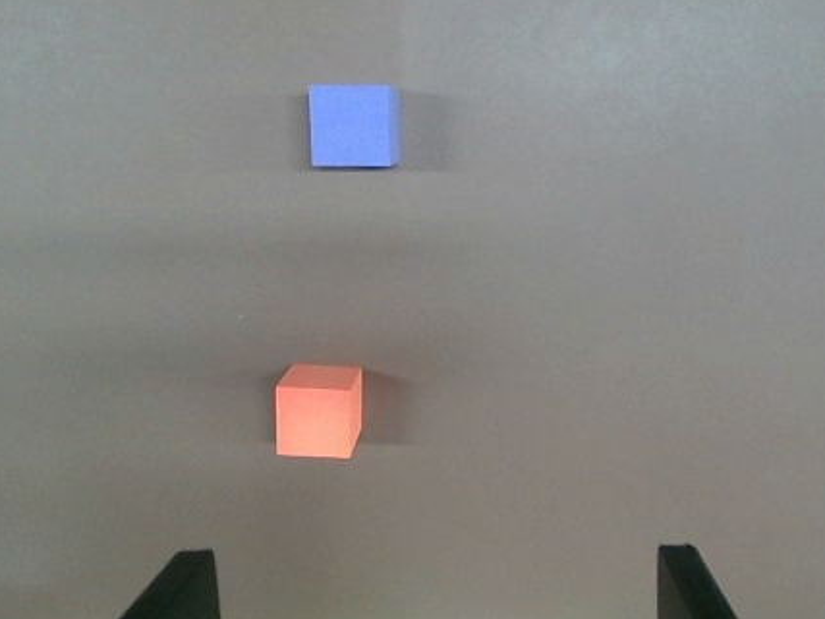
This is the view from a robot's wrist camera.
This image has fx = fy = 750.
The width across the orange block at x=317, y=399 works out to 7 cm.
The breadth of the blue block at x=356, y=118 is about 7 cm.
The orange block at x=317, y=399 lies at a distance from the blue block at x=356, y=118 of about 23 cm.
